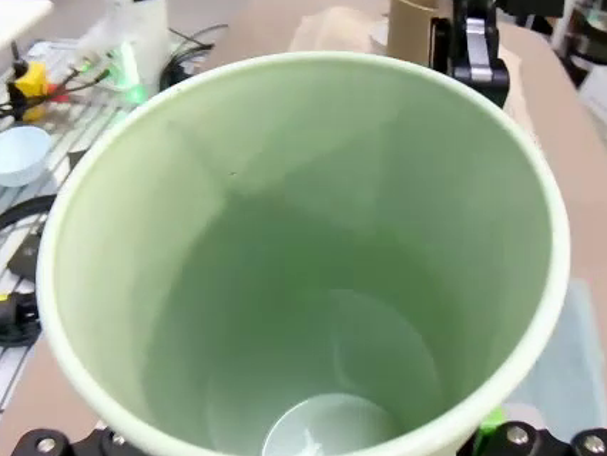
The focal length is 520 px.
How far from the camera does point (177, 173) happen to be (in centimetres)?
11.5

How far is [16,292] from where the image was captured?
52.8cm

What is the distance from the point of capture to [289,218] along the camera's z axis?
0.137 metres

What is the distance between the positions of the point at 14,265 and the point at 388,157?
621 millimetres

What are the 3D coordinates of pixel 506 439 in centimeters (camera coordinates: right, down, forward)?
(4.1, 4.3, 9.3)

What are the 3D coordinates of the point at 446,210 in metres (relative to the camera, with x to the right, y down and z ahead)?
(0.033, -0.004, 0.116)

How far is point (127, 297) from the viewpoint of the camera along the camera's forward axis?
0.107 meters

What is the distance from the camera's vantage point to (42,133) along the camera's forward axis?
0.719m

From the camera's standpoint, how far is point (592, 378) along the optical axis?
374 mm

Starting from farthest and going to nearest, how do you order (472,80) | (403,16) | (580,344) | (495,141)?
1. (403,16)
2. (580,344)
3. (472,80)
4. (495,141)

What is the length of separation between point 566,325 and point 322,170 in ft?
1.226

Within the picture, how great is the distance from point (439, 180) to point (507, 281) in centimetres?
2.9

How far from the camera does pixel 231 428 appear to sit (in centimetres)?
14.9

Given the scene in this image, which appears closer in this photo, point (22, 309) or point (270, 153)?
point (270, 153)

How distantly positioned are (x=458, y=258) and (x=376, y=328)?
4.6 centimetres

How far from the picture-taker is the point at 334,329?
0.161 m

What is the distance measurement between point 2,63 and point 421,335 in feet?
3.586

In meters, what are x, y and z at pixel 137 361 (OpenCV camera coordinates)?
(-0.036, 0.029, 0.106)

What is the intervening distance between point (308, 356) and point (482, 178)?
89mm

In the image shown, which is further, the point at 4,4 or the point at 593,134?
the point at 4,4

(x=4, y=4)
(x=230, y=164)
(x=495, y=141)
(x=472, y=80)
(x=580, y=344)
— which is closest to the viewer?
(x=495, y=141)

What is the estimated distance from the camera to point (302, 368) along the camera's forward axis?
0.167 meters

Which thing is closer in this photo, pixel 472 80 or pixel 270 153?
pixel 270 153
